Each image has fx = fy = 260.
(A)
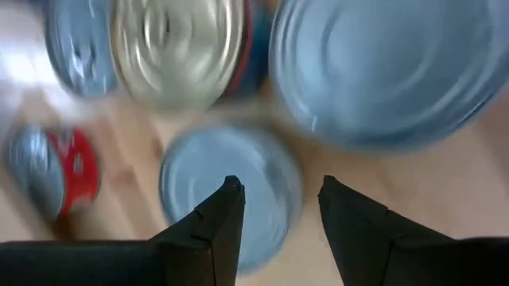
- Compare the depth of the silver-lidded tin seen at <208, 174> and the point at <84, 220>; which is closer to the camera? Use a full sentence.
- From the camera's viewpoint, the closer of the silver-lidded tin seen at <208, 174> and the point at <84, 220> is the silver-lidded tin seen at <208, 174>.
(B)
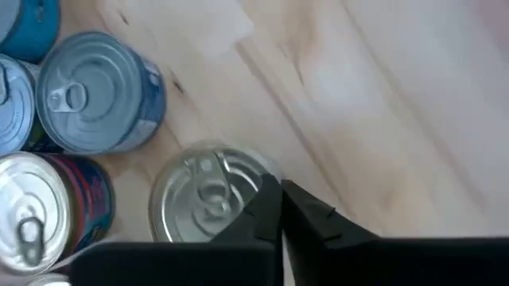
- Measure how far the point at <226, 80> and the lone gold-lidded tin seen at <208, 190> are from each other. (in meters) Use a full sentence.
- As the crow flies, the point at <226, 80> to the lone gold-lidded tin seen at <208, 190> is 0.084 metres.
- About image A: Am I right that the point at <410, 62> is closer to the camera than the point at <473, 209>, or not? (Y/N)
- Y
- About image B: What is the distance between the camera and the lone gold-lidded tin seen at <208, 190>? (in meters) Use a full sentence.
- The scene depth at the lone gold-lidded tin seen at <208, 190> is 0.149 metres.
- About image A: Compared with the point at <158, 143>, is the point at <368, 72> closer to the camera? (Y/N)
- Y
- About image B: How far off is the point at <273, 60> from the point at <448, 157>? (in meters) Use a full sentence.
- A string stretched from the point at <448, 157> to the point at <273, 60> would measure 0.129 metres.
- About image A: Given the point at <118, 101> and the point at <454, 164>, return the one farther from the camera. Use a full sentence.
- Measured from the camera, the farther of the point at <118, 101> and the point at <454, 164> is the point at <118, 101>.
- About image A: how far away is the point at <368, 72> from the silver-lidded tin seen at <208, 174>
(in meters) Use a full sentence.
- As the crow flies, the silver-lidded tin seen at <208, 174> to the point at <368, 72> is 0.094 metres.
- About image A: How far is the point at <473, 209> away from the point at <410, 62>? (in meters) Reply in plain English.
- Straight-line distance, the point at <473, 209> to the point at <410, 62>: 0.080 metres.
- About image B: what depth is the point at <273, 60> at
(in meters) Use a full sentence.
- The point at <273, 60> lies at roughly 0.183 metres from the camera.
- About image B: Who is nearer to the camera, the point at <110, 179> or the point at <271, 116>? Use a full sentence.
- Between the point at <110, 179> and the point at <271, 116>, the one more in the foreground is the point at <271, 116>.
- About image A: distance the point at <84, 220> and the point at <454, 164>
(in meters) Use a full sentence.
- The distance of the point at <84, 220> from the point at <454, 164> is about 0.323 metres.
